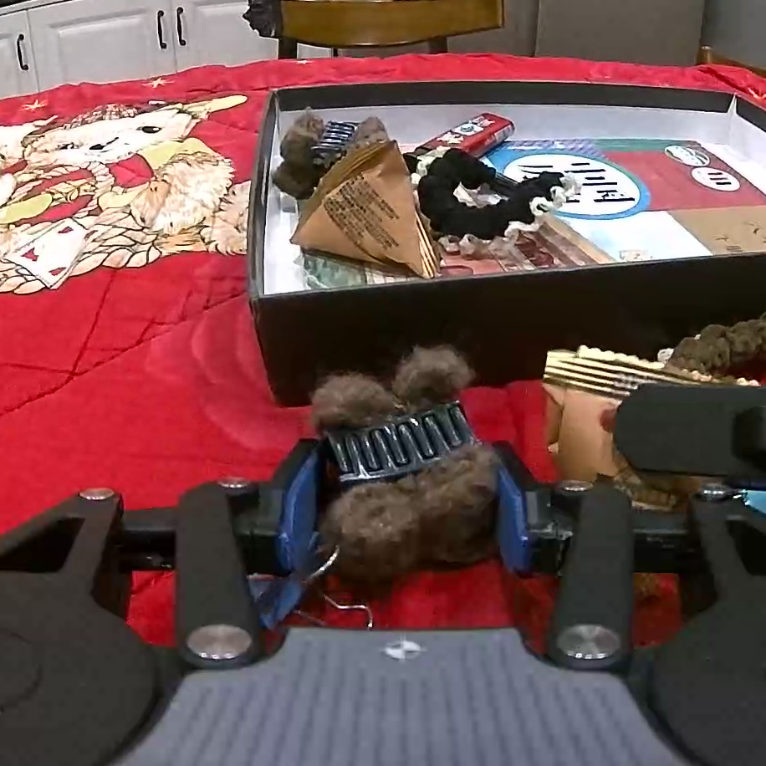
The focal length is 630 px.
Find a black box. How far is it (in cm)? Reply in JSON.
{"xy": [574, 329], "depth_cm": 19.2}
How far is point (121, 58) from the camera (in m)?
1.564
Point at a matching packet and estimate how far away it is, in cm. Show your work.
Pixel: (370, 220)
Edges: (363, 260), (391, 142)
Size in the image = √((391 - 363)² + (260 - 142)²) = 121 px
Real size ≈ 4.7 cm
Depth = focal length · real size / size in the image = 630 · 4.7 / 121 = 24.5 cm
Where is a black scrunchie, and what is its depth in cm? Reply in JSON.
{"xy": [482, 199], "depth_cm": 27.0}
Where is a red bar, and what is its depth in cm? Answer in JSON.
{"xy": [474, 132], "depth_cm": 33.8}
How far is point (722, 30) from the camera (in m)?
1.375
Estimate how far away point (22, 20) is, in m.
1.433
